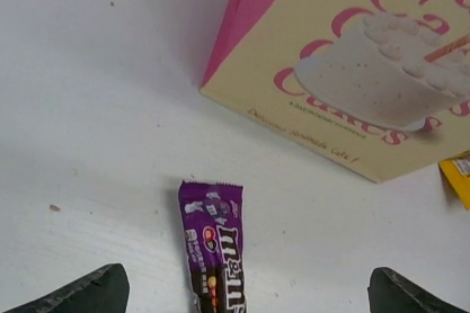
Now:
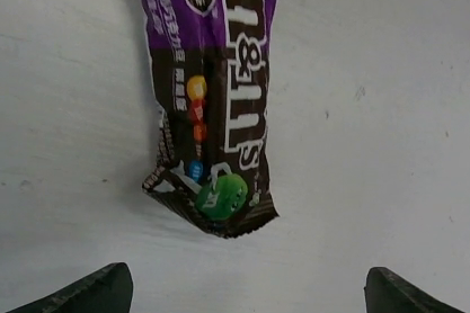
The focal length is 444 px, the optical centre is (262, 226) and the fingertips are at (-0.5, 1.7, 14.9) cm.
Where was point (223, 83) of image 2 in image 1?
[223, 278]
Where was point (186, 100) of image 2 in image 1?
[207, 288]
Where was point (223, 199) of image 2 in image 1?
out of view
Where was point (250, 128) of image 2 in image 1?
[238, 299]
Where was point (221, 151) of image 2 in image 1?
[225, 309]
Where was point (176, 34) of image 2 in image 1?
[202, 261]
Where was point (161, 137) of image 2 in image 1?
[196, 308]
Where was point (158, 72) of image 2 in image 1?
[194, 278]
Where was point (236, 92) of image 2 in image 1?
[229, 282]
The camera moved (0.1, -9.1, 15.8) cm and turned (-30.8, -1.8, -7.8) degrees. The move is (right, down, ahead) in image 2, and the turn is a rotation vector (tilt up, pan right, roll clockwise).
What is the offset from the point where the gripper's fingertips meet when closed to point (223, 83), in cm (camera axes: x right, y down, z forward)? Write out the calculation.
In image 1: (223, 278)
Lens distortion: small
Corrected for the turn = (223, 278) rotated by (30.8, 1.8, 7.8) degrees = (245, 23)
Shift in y = 23 - 83 = -60 px
Pixels from centre = 23 - 226 = -203 px
Depth = (focal length * move down - pixels from centre * move ahead) / shift = (444 * (-9.1) - (-203) * 15.8) / (-60) = (-4040.4 - (-3207.4)) / (-60) = -833 / (-60) = 13.9 cm
Right of the camera = (x - centre x) * depth / focal length = (223 - 262) * 13.9 / 444 = -1.2 cm
Down from the camera = (y - centre y) * depth / focal length = (83 - 226) * 13.9 / 444 = -4.5 cm
From the fingertips = (right, down, depth) - fingertips = (-1.2, -4.5, 13.9) - (-0.5, 1.7, 14.9) = (-0.7, -6.2, -1.0) cm
Is that point where the fingertips would close? no
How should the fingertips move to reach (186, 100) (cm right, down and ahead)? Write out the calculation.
In image 1: (207, 288)
Lens distortion: small
Corrected for the turn = (207, 288) rotated by (30.8, 1.8, 7.8) degrees = (227, 32)
Shift in y = 32 - 100 = -68 px
Pixels from centre = 32 - 226 = -194 px
Depth = (focal length * move down - pixels from centre * move ahead) / shift = (444 * (-9.1) - (-194) * 15.8) / (-68) = (-4040.4 - (-3065.2)) / (-68) = -975.2 / (-68) = 14.3 cm
Right of the camera = (x - centre x) * depth / focal length = (186 - 262) * 14.3 / 444 = -2.4 cm
Down from the camera = (y - centre y) * depth / focal length = (100 - 226) * 14.3 / 444 = -4.1 cm
From the fingertips = (right, down, depth) - fingertips = (-2.4, -4.1, 14.3) - (-0.5, 1.7, 14.9) = (-1.9, -5.8, -0.6) cm
Is that point where the fingertips would close? no
